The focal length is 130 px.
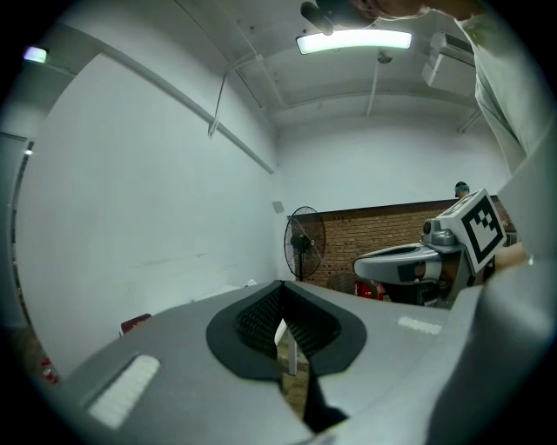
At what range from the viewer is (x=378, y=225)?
1749 millimetres

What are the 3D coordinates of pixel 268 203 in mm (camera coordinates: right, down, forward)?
(-165, -247, 1876)

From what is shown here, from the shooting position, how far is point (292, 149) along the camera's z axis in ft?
6.810

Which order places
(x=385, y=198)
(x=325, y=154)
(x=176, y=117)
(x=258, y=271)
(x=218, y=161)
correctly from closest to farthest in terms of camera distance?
(x=176, y=117) < (x=218, y=161) < (x=258, y=271) < (x=385, y=198) < (x=325, y=154)

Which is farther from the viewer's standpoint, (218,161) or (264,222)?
(264,222)

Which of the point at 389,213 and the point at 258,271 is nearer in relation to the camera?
the point at 258,271

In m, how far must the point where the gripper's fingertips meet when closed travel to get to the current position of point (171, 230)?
0.799

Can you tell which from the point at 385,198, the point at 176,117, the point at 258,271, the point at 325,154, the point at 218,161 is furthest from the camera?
the point at 325,154

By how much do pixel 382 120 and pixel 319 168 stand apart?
1.464 metres

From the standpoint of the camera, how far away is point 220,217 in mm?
998

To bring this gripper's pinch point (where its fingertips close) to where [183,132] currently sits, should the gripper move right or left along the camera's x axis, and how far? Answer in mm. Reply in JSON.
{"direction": "left", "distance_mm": 660}

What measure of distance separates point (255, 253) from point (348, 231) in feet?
4.713

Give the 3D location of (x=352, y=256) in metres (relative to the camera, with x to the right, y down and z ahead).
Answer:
(1.126, 0.564, 1.866)

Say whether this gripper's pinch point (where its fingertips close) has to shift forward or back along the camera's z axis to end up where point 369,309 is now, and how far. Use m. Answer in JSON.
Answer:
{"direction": "back", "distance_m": 0.057}

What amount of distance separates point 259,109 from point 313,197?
1.584 metres

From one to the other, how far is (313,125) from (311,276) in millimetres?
2616

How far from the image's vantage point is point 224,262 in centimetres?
98.3

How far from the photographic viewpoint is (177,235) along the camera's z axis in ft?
2.121

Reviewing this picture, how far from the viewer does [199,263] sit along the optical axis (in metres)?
0.768

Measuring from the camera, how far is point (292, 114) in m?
1.828

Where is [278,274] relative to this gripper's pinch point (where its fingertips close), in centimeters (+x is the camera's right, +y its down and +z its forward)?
(-3.6, 76.9, 182.4)

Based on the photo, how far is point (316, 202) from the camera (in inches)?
75.45

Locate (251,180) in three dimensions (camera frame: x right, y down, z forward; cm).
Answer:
(-33.1, -48.3, 150.2)

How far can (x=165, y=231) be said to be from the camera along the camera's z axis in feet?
1.914

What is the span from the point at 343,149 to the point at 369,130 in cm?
60.0

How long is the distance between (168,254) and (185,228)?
0.623 feet

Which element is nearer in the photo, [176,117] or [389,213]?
[176,117]
